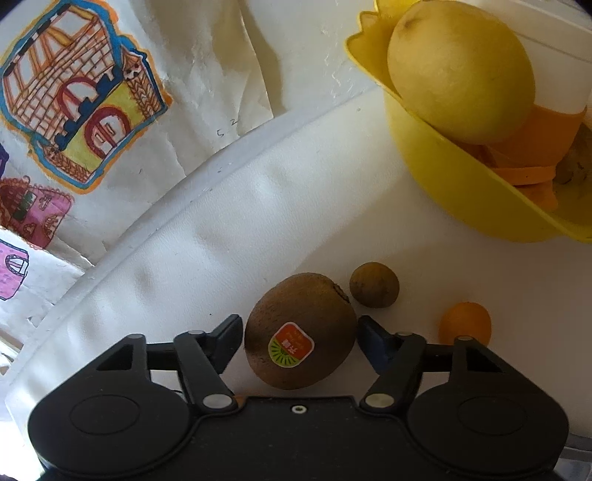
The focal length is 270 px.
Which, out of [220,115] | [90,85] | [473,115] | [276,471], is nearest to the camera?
[276,471]

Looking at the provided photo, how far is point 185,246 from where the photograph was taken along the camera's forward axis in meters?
0.20

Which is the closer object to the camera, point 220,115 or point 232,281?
point 220,115

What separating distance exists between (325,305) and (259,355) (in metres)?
0.04

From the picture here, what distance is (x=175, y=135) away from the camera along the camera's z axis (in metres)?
0.14

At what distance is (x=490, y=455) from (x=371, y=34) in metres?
0.17

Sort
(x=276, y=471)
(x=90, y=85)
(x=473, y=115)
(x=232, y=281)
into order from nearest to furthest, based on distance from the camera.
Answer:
(x=276, y=471) < (x=473, y=115) < (x=90, y=85) < (x=232, y=281)

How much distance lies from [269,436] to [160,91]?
155 mm

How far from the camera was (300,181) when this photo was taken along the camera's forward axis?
0.640ft

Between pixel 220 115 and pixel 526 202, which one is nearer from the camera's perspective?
pixel 526 202

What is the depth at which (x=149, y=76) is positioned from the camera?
0.336ft

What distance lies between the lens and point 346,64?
0.17 metres

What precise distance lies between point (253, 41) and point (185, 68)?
0.04 metres

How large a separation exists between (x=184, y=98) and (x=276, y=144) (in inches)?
3.60

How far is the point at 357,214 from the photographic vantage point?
0.596 feet

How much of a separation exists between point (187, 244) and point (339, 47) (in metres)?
0.18

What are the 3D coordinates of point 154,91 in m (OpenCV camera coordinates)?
(-0.075, -0.085, 0.111)

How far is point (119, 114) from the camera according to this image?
0.355 feet

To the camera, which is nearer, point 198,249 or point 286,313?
point 286,313

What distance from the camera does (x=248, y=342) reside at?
0.12 meters

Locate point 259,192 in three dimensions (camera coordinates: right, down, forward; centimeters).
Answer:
(-2.9, -4.6, 19.9)

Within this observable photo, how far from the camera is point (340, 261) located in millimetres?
176

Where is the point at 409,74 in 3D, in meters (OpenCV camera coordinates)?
(0.035, -0.058, 0.070)
